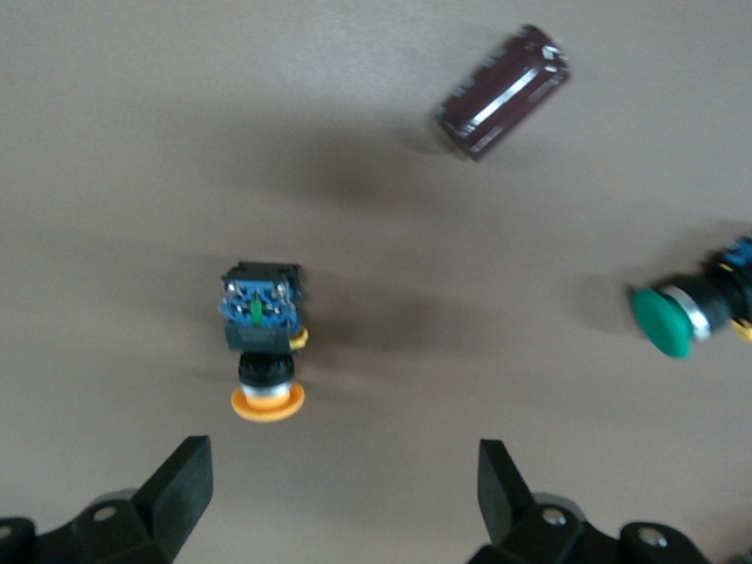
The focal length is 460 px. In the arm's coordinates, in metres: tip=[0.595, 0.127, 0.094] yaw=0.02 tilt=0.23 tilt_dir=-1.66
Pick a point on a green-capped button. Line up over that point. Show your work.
Green-capped button: at (675, 321)
Spot straight below the gripper: (361, 331)
Error right in the image ~ 0.153 m
Error up in the image ~ 0.018 m
Image right, in the arm's axes = (cos(yaw), sin(yaw)) = (cos(0.02), sin(0.02)) = (1.000, 0.020)
Image up, in the arm's axes = (-sin(yaw), cos(yaw)) = (-0.020, 1.000)
Move = error right * image right + error up * image up = 0.153 * (1.000, 0.020) + 0.018 * (-0.020, 1.000) = (0.153, 0.021) m
New position = tip + move = (0.595, 0.127) + (0.153, 0.021) = (0.748, 0.148) m
Distance to move = sqrt(0.153**2 + 0.021**2) = 0.154 m
Lined up already (within 0.02 m)? 0.154 >= 0.02, so no
